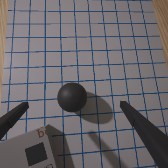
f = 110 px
In camera coordinates, the ball seen at (x=72, y=97) has a depth of 160mm.
Of the spot at pixel (x=73, y=90) and the spot at pixel (x=98, y=111), the one with the larger depth is the spot at pixel (x=98, y=111).
Seen from the camera, the spot at pixel (x=116, y=44) lies at a depth of 236mm.
